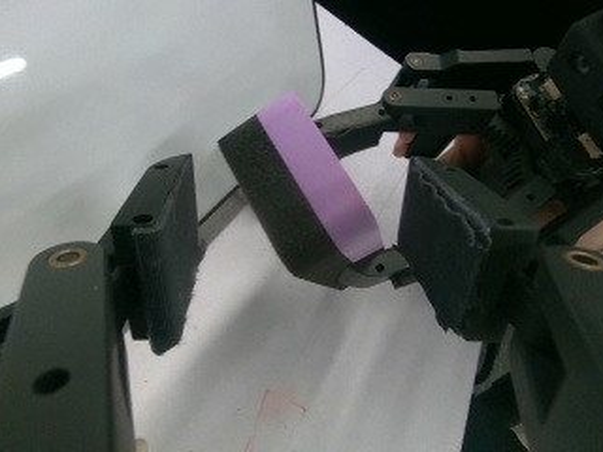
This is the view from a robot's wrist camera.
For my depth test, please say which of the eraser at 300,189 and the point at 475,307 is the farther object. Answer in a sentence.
Of the pair the eraser at 300,189 and the point at 475,307, the one farther out is the eraser at 300,189.
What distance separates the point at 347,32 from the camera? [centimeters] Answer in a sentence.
The camera's distance to the point at 347,32 comes out to 46.4 cm.
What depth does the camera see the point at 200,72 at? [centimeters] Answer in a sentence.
The point at 200,72 is at a depth of 19.9 cm.
